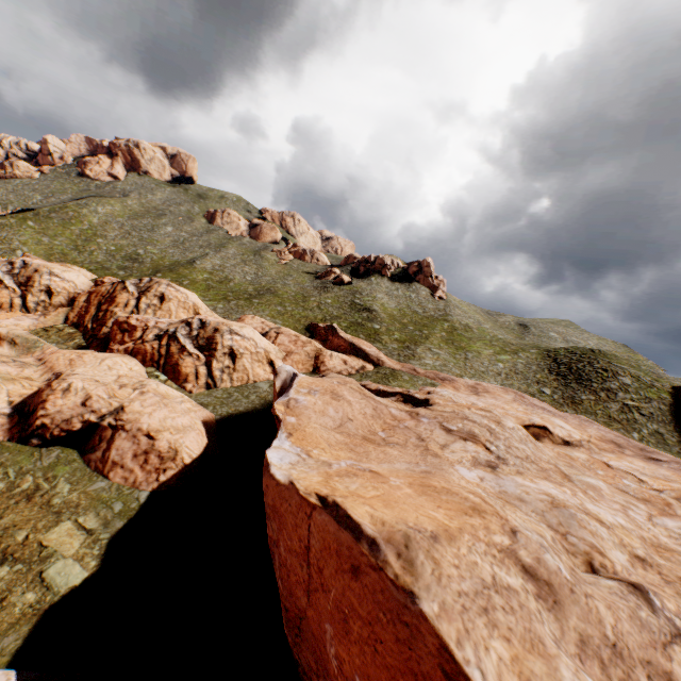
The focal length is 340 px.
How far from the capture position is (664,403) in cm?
4191

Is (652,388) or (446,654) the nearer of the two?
(446,654)

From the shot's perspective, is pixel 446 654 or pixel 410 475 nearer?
pixel 446 654

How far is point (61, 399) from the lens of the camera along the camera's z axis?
25.5 metres

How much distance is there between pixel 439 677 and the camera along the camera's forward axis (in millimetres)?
7605

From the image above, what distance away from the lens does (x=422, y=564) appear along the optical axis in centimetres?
942

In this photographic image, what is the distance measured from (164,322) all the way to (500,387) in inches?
1605

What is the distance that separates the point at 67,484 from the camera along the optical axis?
868 inches

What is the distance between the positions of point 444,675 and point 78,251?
289 ft

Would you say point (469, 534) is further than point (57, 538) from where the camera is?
No

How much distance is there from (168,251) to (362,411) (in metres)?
73.9

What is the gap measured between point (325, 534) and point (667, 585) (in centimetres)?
1446

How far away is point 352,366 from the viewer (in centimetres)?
4303

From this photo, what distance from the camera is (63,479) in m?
22.3

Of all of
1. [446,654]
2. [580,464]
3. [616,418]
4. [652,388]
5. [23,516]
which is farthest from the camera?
[652,388]

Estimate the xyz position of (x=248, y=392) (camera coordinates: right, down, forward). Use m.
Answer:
(-9.77, 5.48, 36.12)

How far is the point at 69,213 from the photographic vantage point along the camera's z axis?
255ft

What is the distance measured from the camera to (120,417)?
83.4 ft

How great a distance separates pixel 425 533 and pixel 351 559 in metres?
2.38

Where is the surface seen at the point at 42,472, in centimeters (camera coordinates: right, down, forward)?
(-1961, 871, 2238)

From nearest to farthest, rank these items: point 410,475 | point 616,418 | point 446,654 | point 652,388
1. point 446,654
2. point 410,475
3. point 616,418
4. point 652,388

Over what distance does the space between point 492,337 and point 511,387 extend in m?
20.2

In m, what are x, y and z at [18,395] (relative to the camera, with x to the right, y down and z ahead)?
(-25.05, 4.26, 26.50)
